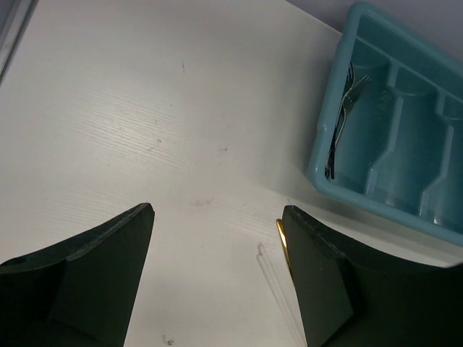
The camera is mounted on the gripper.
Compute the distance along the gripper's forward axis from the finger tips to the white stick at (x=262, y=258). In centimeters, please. Estimated 9.4 cm.
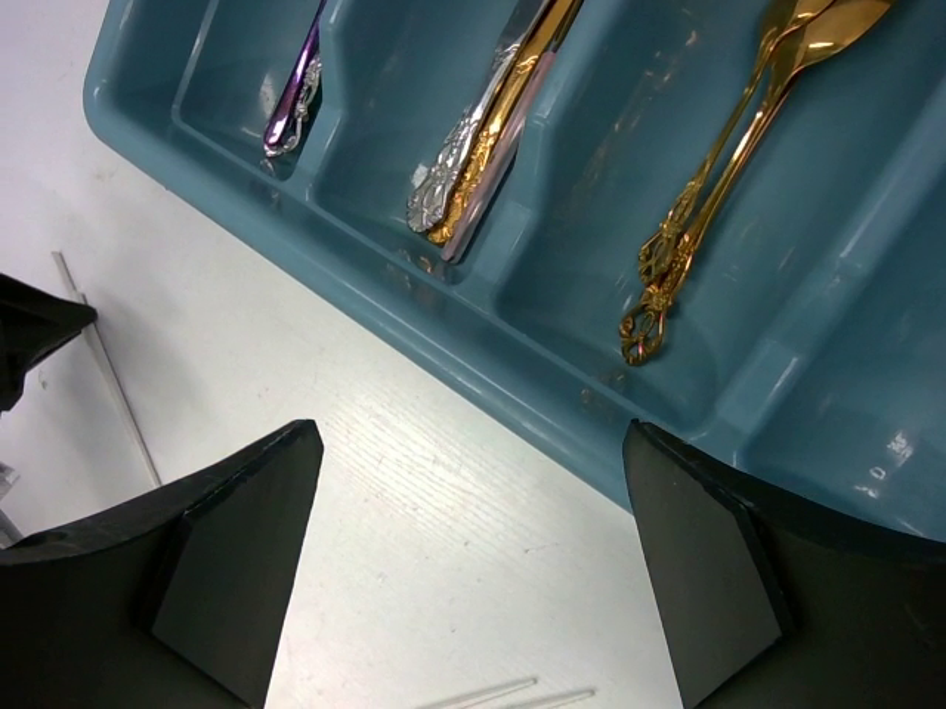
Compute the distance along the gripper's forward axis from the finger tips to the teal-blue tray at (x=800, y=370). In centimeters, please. Estimated 5.3 cm.
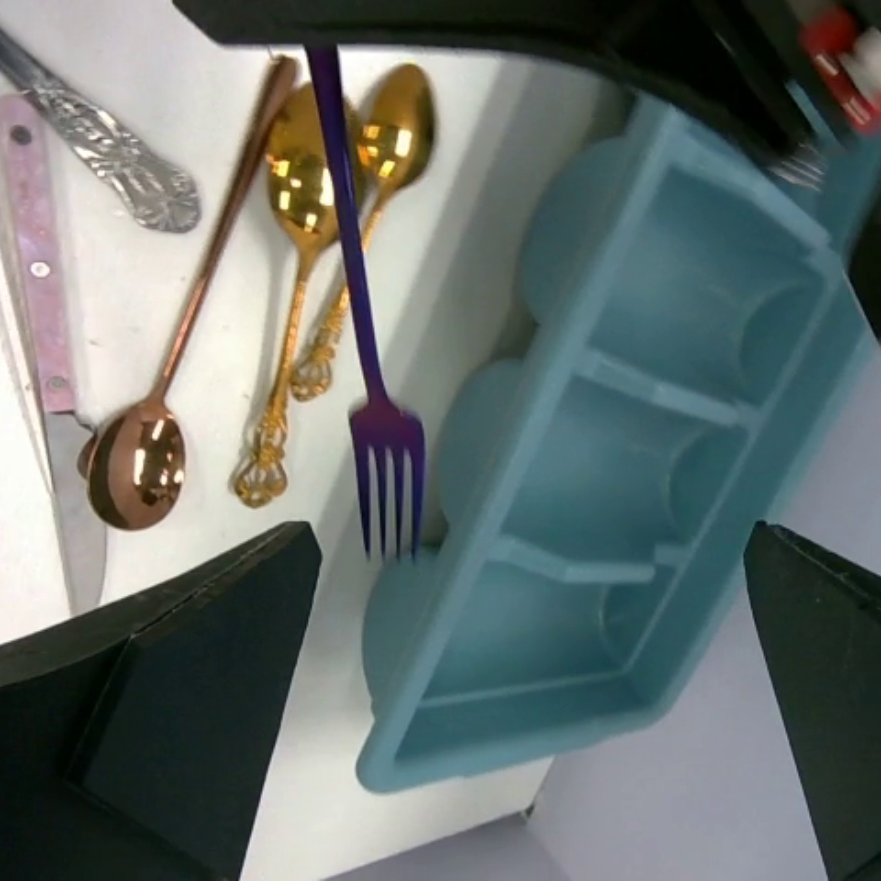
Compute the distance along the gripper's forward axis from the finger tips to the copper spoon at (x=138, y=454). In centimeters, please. Estimated 11.0 cm.
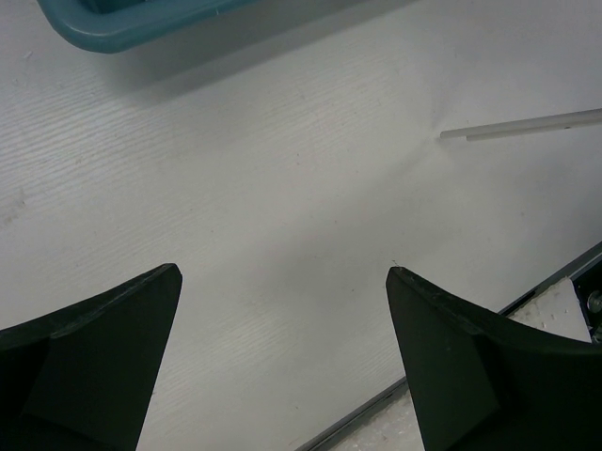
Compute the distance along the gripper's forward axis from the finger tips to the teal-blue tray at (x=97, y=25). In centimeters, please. Estimated 14.1 cm.
